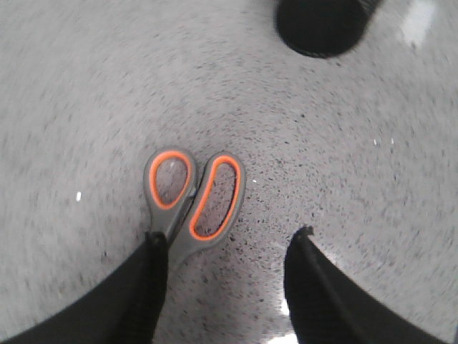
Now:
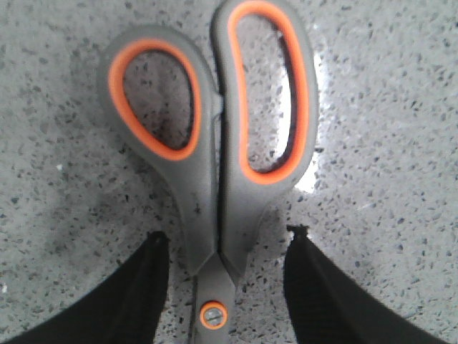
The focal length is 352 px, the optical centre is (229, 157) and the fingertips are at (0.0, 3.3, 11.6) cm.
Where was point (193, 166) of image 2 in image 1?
[167, 214]
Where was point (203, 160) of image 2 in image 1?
[174, 213]
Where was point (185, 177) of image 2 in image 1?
[161, 218]
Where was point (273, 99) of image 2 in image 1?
[221, 203]
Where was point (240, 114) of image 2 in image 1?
[201, 200]
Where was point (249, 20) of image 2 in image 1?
[226, 165]
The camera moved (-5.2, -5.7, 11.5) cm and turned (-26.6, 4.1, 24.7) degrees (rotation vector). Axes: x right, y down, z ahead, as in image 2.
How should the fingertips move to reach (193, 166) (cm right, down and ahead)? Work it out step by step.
Same point in image 1: (167, 214)
Lens distortion: small
Corrected for the turn = (167, 214) rotated by (26.6, -4.1, -24.7) degrees = (134, 79)
Parallax in y = 79 - 166 = -87 px
Pixels from centre = 79 - 157 = -78 px
Depth = (focal length * move down - pixels from centre * move ahead) / parallax = (352 * (-5.7) - (-78) * 11.5) / (-87) = (-2006.4 - (-897)) / (-87) = -1109.4 / (-87) = 12.8 cm
Right of the camera = (x - centre x) * depth / focal length = (193 - 229) * 12.8 / 352 = -1.3 cm
Down from the camera = (y - centre y) * depth / focal length = (166 - 157) * 12.8 / 352 = 0.3 cm
From the fingertips = (right, down, depth) - fingertips = (-1.3, 0.3, 12.8) - (0.0, 3.3, 11.6) = (-1.3, -3.0, 1.2) cm
Between the fingers? no
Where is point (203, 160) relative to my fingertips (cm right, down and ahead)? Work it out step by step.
Same point in image 1: (174, 213)
Lens distortion: small
Corrected for the turn = (174, 213) rotated by (26.6, -4.1, -24.7) degrees = (140, 75)
Parallax in y = 75 - 160 = -85 px
Pixels from centre = 75 - 157 = -82 px
Depth = (focal length * move down - pixels from centre * move ahead) / parallax = (352 * (-5.7) - (-82) * 11.5) / (-85) = (-2006.4 - (-943)) / (-85) = -1063.4 / (-85) = 12.5 cm
Right of the camera = (x - centre x) * depth / focal length = (203 - 229) * 12.5 / 352 = -0.9 cm
Down from the camera = (y - centre y) * depth / focal length = (160 - 157) * 12.5 / 352 = 0.1 cm
From the fingertips = (right, down, depth) - fingertips = (-0.9, 0.1, 12.5) - (0.0, 3.3, 11.6) = (-0.9, -3.2, 0.9) cm
Between the fingers? no
